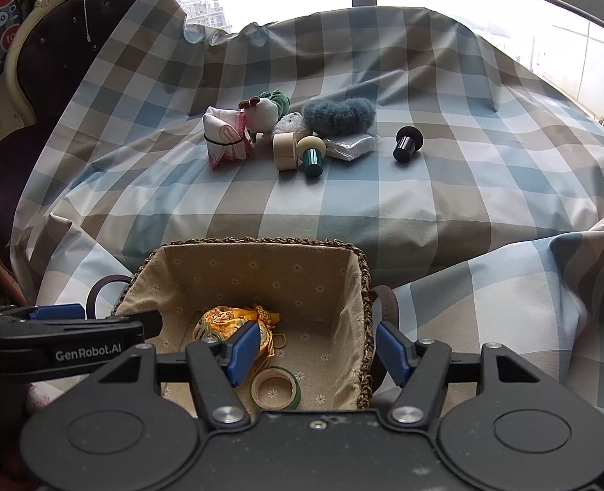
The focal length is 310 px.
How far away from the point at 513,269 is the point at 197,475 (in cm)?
25.7

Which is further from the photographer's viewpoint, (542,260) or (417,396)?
(542,260)

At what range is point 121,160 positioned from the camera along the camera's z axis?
19.99 inches

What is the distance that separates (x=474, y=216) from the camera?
29.2cm

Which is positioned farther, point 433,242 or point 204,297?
point 204,297

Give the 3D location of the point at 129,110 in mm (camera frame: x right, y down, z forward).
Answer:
(-406, -316, 583)

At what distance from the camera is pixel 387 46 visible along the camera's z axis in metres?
0.529

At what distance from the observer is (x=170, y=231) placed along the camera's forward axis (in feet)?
1.139

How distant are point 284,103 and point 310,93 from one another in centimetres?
17.3

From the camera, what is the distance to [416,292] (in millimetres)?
274

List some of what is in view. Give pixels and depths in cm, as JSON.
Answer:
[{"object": "tape roll", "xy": [276, 388], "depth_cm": 28.3}]

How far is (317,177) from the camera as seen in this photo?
36.9 centimetres

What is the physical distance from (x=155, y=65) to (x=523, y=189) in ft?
2.614

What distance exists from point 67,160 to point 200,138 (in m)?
0.323

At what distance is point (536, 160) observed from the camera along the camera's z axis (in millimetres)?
350

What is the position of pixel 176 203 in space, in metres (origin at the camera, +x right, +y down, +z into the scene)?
(-0.164, -0.055, 0.375)

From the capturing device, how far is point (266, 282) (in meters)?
0.319

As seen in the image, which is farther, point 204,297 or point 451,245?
point 204,297
